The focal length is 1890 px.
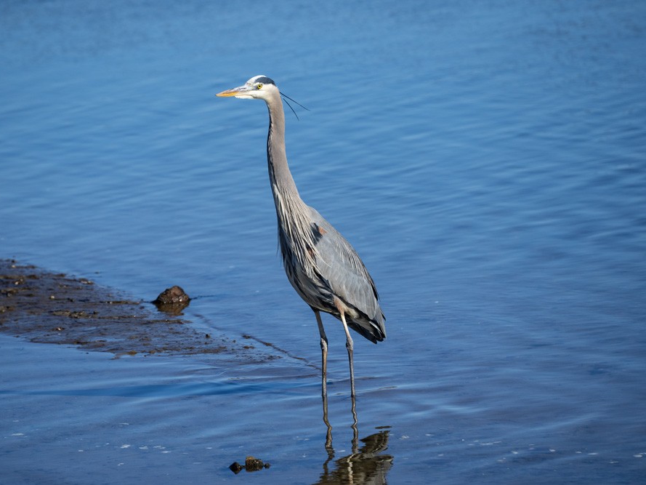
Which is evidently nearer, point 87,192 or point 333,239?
point 333,239

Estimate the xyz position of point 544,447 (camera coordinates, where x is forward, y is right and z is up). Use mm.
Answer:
(11485, 1349, -1247)

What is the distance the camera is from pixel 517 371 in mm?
13931

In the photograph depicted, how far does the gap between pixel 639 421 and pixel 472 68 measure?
2315 cm

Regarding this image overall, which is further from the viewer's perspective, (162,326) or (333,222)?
(333,222)

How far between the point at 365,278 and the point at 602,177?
30.3 ft

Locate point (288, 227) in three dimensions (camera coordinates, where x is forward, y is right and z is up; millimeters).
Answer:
(13257, -240, 107)

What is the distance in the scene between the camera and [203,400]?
13.2 metres

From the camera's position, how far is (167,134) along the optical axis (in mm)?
29564

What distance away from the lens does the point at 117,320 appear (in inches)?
639

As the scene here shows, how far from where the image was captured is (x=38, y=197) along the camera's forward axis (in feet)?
80.3

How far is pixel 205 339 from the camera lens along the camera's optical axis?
1546cm

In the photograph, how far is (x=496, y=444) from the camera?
38.1 ft

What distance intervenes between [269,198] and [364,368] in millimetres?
8903

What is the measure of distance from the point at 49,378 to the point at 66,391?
0.48m

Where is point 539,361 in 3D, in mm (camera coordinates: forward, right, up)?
(14229, 1633, -899)

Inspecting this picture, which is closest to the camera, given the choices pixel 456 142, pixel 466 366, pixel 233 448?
pixel 233 448

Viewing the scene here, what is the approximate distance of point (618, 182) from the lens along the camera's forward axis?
71.8 ft

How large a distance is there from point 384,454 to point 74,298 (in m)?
6.40

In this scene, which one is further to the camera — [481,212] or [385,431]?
[481,212]

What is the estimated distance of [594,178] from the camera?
22426 millimetres

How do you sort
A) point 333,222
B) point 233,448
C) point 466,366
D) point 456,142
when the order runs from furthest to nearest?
1. point 456,142
2. point 333,222
3. point 466,366
4. point 233,448

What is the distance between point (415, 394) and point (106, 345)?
3.03m
